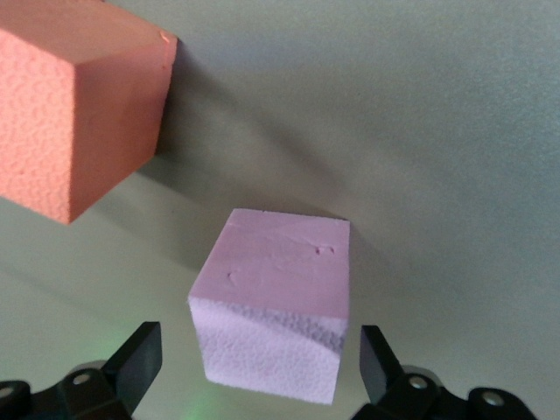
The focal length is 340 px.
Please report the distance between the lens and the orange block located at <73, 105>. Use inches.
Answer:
I'd say 4 inches.
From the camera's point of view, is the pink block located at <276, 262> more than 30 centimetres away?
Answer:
no
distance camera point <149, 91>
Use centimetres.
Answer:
Approximately 13 centimetres.
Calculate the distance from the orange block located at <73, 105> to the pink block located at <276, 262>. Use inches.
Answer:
About 4 inches, straight-line.
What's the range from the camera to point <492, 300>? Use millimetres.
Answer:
Depth: 182 millimetres.
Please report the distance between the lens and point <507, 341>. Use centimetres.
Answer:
20 centimetres, roughly.
